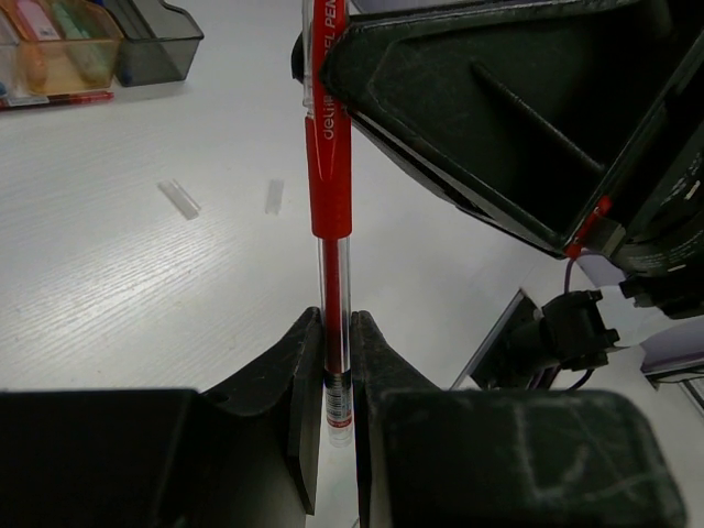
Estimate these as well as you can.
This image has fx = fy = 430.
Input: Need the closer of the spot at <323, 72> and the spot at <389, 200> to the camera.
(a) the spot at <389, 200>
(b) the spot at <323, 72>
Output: b
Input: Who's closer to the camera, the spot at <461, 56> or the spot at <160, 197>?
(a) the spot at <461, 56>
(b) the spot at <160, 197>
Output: a
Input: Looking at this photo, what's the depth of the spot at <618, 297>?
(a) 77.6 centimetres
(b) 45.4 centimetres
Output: b
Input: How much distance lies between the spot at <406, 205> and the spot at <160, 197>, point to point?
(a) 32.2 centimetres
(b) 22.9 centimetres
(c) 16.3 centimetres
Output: a
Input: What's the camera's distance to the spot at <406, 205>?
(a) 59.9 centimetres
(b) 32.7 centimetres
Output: a
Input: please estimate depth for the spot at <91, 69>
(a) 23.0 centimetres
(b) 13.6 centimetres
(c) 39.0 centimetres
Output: c
